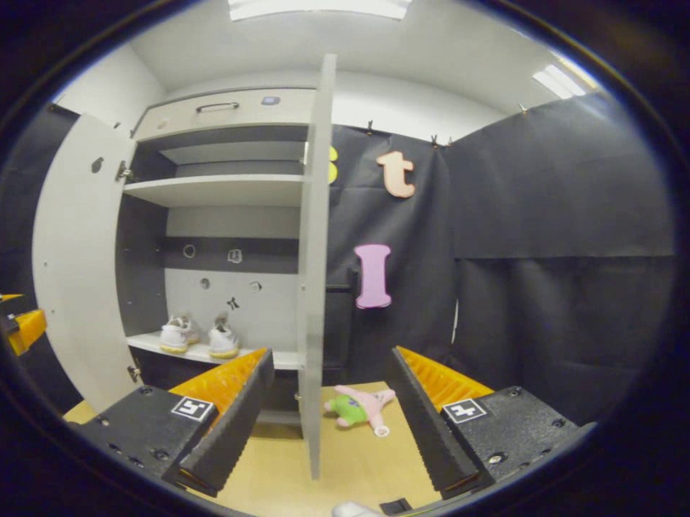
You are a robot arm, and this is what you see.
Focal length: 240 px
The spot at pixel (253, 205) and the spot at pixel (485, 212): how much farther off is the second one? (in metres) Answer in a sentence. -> The spot at pixel (485, 212) is farther by 0.213 metres.
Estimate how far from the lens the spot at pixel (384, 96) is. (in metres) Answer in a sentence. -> The spot at pixel (384, 96) sits about 1.135 metres away.
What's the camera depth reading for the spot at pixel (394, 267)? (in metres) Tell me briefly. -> About 1.059 metres.
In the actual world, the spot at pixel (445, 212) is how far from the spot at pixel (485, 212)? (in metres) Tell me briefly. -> Approximately 0.237 metres.
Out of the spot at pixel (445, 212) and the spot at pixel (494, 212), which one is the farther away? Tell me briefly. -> Looks like the spot at pixel (445, 212).
